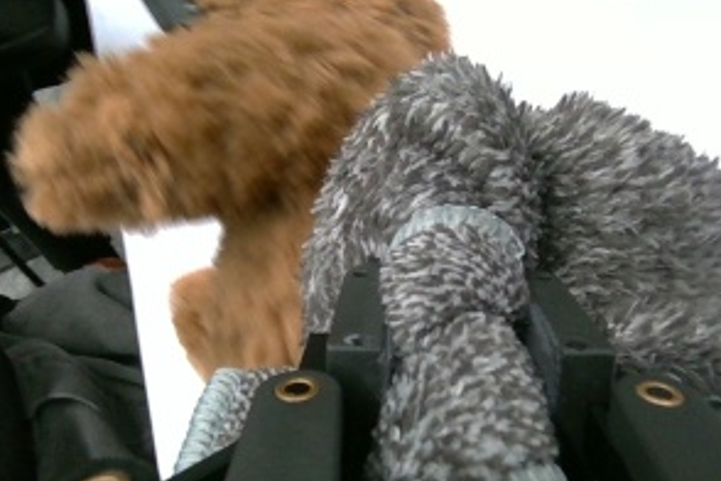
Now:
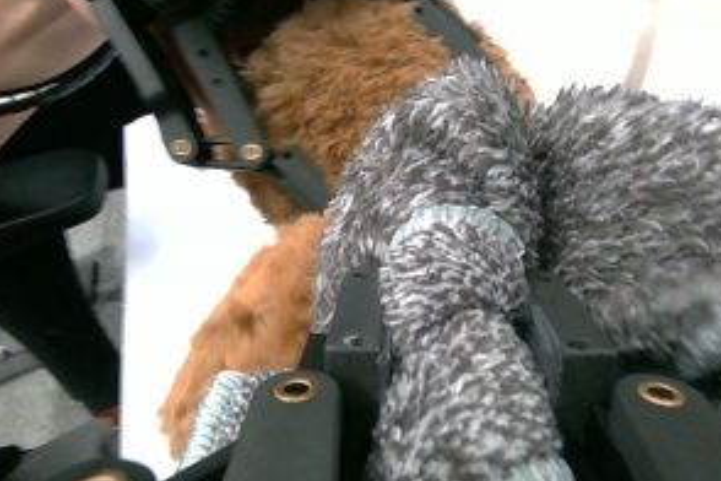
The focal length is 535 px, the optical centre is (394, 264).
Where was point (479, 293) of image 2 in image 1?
moved
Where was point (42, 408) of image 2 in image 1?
hidden
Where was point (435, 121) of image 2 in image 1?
moved
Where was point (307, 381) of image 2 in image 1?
on the gripper
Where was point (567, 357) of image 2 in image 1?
on the gripper
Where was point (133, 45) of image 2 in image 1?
out of view
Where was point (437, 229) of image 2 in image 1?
moved
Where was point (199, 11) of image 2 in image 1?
out of view
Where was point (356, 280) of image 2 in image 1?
on the gripper
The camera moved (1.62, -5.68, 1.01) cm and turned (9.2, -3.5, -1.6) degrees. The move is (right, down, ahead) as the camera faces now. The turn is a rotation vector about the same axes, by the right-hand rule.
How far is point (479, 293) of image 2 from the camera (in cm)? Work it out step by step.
Match in image 1: it moved, so can't triangulate
Estimated depth ≈ 8.5 cm
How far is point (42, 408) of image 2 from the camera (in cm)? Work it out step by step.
Match in image 1: hidden, so can't triangulate
Estimated depth ≈ 118.0 cm
